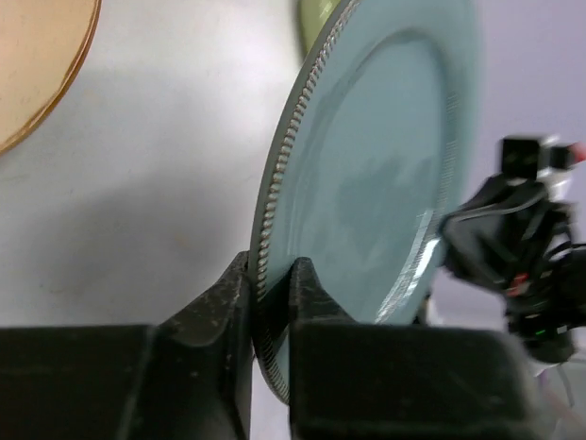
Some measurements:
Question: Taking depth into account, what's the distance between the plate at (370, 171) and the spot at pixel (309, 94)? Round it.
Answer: 3in

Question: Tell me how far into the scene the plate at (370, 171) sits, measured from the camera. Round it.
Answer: 7in

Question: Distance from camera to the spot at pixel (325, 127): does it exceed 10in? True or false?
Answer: false

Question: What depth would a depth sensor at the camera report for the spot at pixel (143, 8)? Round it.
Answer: 9in

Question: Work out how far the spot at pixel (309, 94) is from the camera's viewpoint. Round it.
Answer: 4in

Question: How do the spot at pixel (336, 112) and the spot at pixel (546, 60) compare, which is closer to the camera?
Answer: the spot at pixel (336, 112)

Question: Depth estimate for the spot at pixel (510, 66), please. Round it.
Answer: 23in

